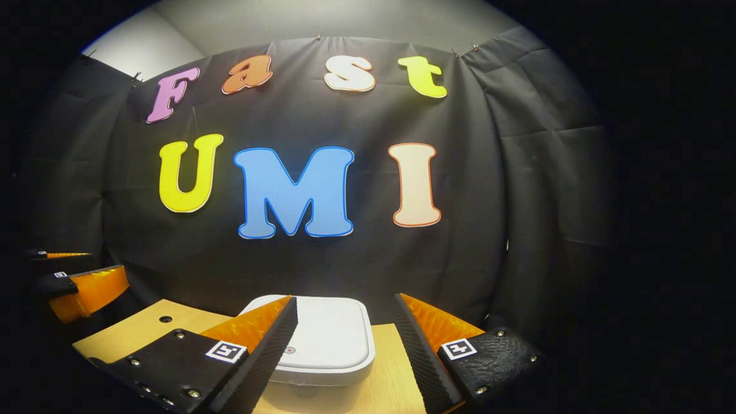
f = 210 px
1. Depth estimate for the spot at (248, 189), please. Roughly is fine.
Around 21 inches.
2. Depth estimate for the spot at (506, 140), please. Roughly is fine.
Around 26 inches.
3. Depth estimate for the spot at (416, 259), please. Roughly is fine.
Around 25 inches.
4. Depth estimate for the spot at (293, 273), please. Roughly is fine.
Around 22 inches.
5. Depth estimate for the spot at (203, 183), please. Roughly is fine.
Around 20 inches.
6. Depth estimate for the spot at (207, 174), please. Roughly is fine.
Around 20 inches.
